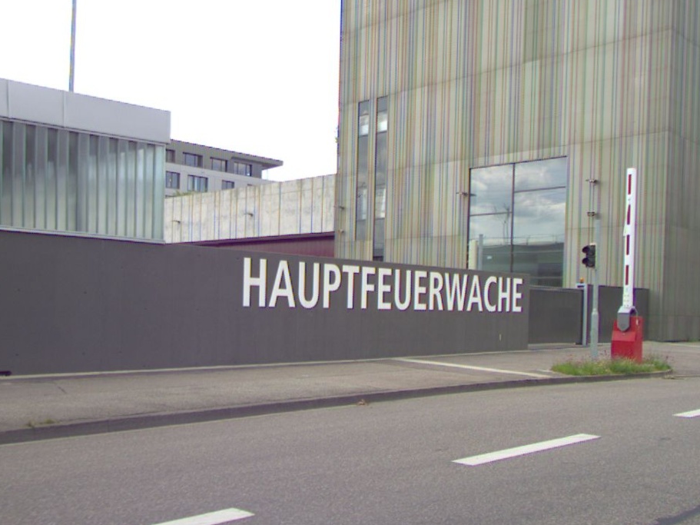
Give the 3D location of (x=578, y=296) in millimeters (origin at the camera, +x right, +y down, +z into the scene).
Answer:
(8087, 1247, 30017)

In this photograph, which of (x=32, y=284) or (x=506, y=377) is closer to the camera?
(x=32, y=284)

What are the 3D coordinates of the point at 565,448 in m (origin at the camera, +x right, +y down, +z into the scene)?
(2.31, 1.98, 8.93)

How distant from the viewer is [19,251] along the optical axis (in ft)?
40.1

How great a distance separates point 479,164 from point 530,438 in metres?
32.2

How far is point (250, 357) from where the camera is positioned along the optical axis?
1636 cm

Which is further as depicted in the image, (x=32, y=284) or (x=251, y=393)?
(x=32, y=284)

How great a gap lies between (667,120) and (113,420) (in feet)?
104

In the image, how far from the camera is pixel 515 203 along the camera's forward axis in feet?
129

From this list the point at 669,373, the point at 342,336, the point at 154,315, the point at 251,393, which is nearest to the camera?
the point at 251,393

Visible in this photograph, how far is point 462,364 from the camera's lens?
18.6 m

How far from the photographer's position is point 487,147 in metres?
42.4

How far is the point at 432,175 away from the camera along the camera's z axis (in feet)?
139

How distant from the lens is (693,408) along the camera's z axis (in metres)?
13.3

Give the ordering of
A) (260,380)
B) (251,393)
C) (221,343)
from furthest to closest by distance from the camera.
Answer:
1. (221,343)
2. (260,380)
3. (251,393)

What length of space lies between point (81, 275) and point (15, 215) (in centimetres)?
160

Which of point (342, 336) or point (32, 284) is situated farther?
point (342, 336)

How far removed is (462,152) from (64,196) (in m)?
30.5

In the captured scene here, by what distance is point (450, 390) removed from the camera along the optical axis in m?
14.6

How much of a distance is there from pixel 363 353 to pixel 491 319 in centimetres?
604

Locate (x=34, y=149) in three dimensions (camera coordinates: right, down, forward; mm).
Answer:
(-5403, -1913, 12525)

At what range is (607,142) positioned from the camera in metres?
36.9

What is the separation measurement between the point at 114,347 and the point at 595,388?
9.44m
